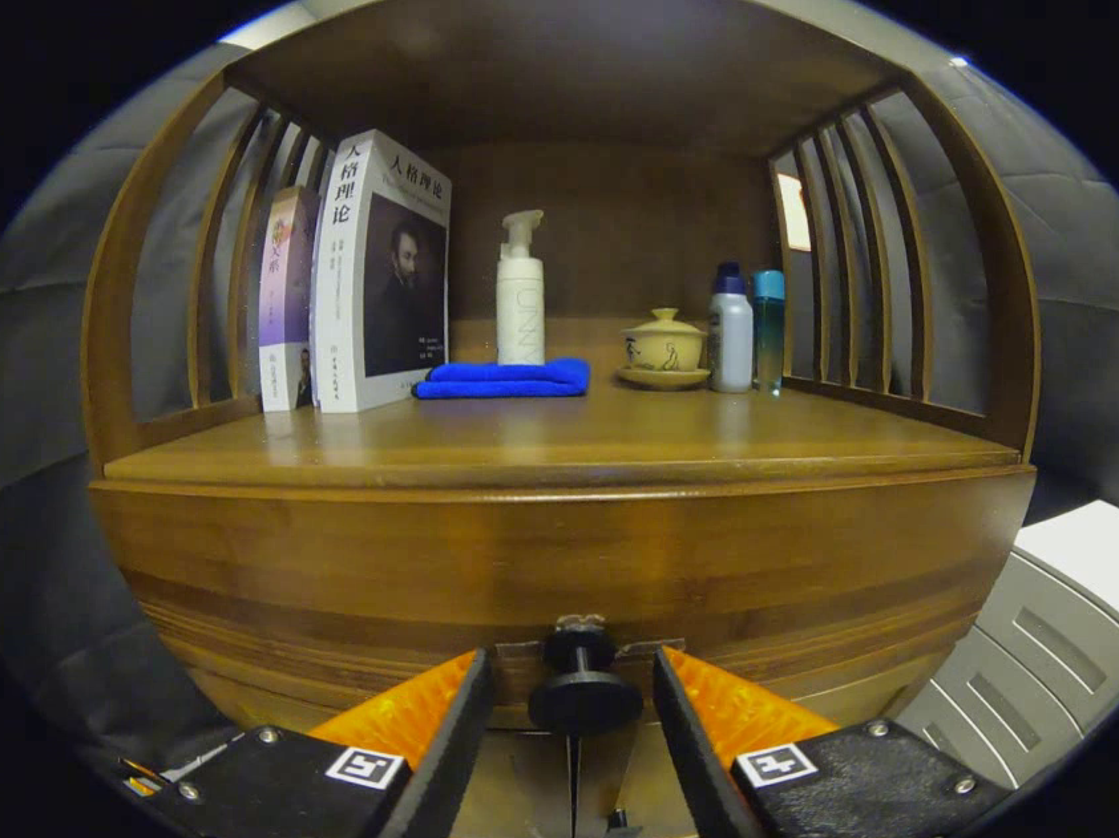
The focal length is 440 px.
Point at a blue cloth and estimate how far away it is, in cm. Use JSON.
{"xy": [503, 377], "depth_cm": 39.0}
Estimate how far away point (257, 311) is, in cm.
29.7
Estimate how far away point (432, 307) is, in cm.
41.6
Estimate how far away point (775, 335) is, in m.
0.409
